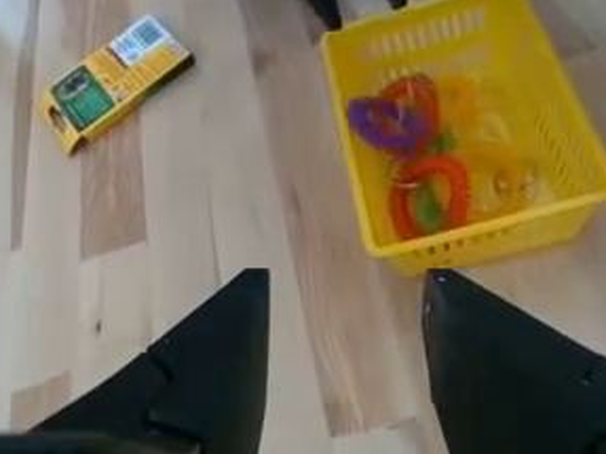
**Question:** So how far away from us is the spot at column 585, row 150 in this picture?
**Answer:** 315 mm

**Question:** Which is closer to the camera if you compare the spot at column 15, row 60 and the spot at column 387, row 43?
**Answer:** The spot at column 387, row 43

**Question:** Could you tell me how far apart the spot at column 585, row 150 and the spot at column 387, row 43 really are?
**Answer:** 135 mm

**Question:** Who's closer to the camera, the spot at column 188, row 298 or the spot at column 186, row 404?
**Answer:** The spot at column 186, row 404

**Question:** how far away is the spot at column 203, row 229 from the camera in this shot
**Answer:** 418 mm

